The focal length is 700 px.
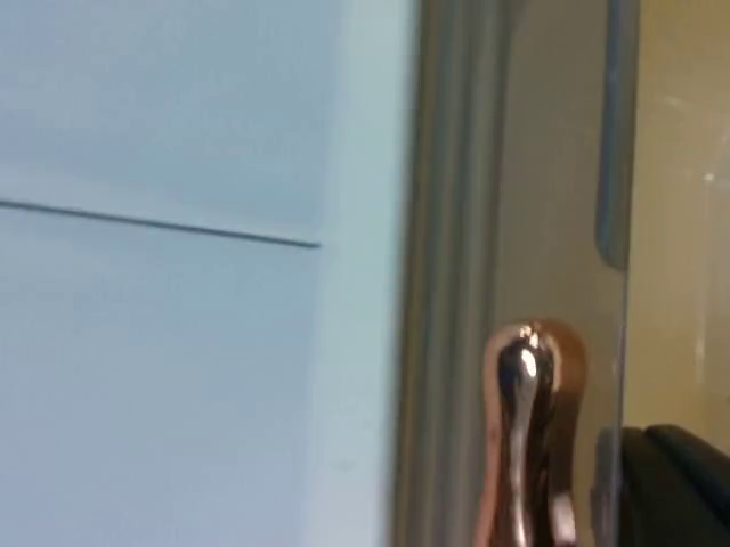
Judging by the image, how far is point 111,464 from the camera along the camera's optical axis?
0.378 metres

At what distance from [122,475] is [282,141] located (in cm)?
20.1

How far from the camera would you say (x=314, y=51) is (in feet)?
1.227

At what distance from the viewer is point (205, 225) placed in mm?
369

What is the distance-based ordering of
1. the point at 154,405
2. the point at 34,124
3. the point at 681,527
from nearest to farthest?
the point at 681,527 < the point at 34,124 < the point at 154,405

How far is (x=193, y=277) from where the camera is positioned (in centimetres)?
37.3

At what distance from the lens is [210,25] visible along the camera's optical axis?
0.346 m

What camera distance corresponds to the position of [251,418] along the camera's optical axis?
1.352ft

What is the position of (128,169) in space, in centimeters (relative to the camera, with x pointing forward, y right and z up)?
(34.3, -11.7, 5.7)

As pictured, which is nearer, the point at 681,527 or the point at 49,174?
the point at 681,527

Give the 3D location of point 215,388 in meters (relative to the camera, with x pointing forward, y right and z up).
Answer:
(0.396, -0.087, -0.058)

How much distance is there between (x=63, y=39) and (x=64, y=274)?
0.108 metres

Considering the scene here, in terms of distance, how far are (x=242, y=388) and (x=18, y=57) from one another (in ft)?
0.663

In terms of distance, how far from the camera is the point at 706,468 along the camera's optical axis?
10.2cm

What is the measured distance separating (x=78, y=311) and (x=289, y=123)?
145 mm

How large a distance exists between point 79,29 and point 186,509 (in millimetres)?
262

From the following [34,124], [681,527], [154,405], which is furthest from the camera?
[154,405]

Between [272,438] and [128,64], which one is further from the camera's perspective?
[272,438]

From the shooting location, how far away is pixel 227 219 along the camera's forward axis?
374 mm

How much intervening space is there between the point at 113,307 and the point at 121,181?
0.209 feet

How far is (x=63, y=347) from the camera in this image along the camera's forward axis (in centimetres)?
35.0

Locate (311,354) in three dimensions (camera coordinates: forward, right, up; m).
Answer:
(0.421, -0.035, -0.042)
